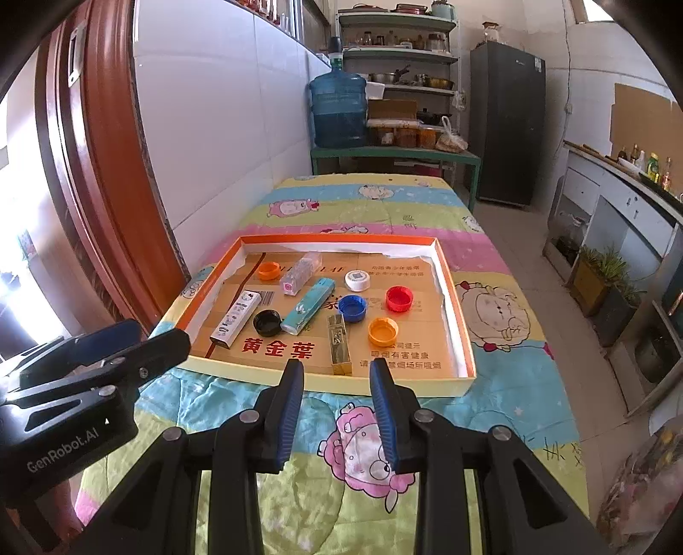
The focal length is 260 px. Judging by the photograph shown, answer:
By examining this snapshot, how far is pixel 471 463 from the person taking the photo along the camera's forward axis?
62 millimetres

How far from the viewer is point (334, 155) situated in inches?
43.05

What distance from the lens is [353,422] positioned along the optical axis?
0.654 feet

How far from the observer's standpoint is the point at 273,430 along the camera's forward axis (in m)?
0.07

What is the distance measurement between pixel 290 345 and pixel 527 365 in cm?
25.7

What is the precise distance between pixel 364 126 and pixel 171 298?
114.3cm

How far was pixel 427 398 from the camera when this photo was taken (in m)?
0.21

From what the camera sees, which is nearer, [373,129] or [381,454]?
[381,454]

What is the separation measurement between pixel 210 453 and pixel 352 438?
0.15 m

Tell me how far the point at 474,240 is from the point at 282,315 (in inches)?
13.81

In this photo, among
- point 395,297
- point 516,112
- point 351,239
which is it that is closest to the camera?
point 395,297

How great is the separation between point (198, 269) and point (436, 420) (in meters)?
0.46

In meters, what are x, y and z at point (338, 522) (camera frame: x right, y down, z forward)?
(-0.001, 0.162, 0.137)

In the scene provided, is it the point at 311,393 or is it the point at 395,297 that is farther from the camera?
the point at 395,297

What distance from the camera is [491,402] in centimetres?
19.9

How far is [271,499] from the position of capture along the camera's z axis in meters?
0.15

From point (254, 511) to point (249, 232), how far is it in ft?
1.58

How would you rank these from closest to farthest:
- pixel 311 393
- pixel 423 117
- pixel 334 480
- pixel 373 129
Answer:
1. pixel 334 480
2. pixel 311 393
3. pixel 373 129
4. pixel 423 117

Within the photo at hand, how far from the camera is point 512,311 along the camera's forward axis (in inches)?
11.00

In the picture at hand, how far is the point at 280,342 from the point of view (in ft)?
0.88

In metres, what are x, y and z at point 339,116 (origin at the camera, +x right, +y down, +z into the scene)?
(0.001, -0.854, 1.021)

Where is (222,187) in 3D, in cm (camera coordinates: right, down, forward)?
(-24.0, -22.6, 46.5)

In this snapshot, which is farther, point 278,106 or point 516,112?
point 516,112
